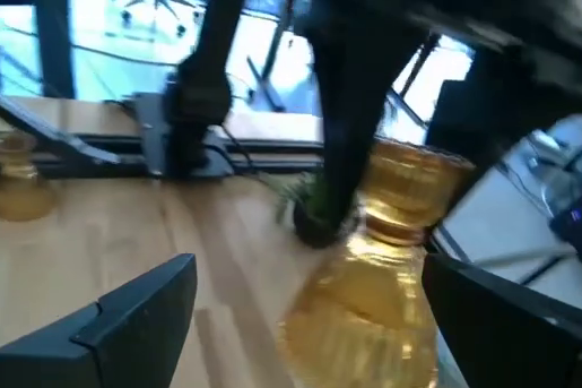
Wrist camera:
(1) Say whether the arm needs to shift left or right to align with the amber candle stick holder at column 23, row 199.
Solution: left
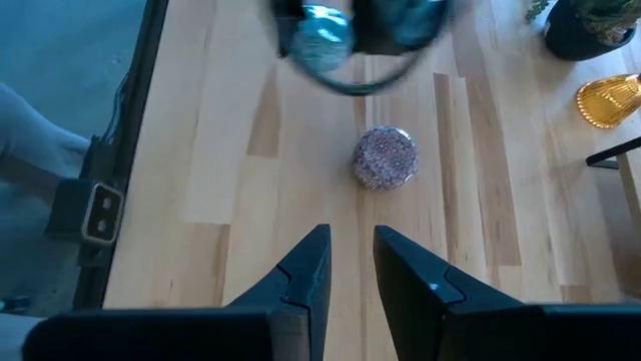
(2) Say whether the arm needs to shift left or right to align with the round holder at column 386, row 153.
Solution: right
